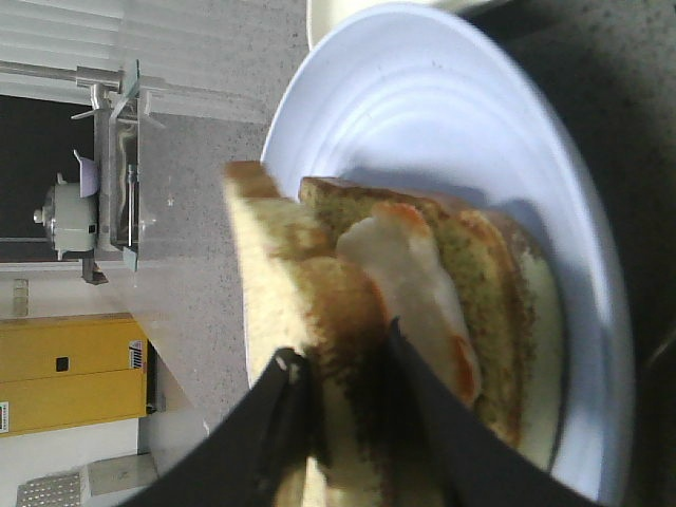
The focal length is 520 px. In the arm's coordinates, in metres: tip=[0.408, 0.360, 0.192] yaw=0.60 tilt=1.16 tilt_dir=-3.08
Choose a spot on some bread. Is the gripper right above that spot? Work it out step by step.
Bread: at (499, 269)
Going straight down, the gripper lands at: (478, 372)
Gap right in the image ≈ 0.007 m
Gap up in the image ≈ 0.026 m
Image right, in the arm's axes = (cos(yaw), sin(yaw)) = (cos(0.60), sin(0.60)) = (0.825, 0.565)
Image up, in the arm's axes = (-sin(yaw), cos(yaw)) = (-0.565, 0.825)
Move = gap right × image right + gap up × image up = 0.007 × (0.825, 0.565) + 0.026 × (-0.565, 0.825) = (-0.009, 0.025) m
New position = tip + move = (0.408, 0.360) + (-0.009, 0.025) = (0.399, 0.385) m
Length of the move = √((-0.009)² + 0.025²) = 0.027 m
Lined up (within 0.02 m)? 0.027 ≥ 0.02, so no
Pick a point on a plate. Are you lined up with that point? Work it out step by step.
Plate: at (407, 99)
Going straight down, the gripper lands at: (478, 372)
Gap right in the image ≈ -0.045 m
Gap up in the image ≈ 0.092 m
Image right, in the arm's axes = (cos(yaw), sin(yaw)) = (cos(0.60), sin(0.60)) = (0.825, 0.565)
Image up, in the arm's axes = (-sin(yaw), cos(yaw)) = (-0.565, 0.825)
Move = gap right × image right + gap up × image up = -0.045 × (0.825, 0.565) + 0.092 × (-0.565, 0.825) = (-0.089, 0.050) m
New position = tip + move = (0.408, 0.360) + (-0.089, 0.050) = (0.319, 0.410) m
Length of the move = √((-0.089)² + 0.050²) = 0.102 m
Lined up (within 0.02 m)? 0.102 ≥ 0.02, so no
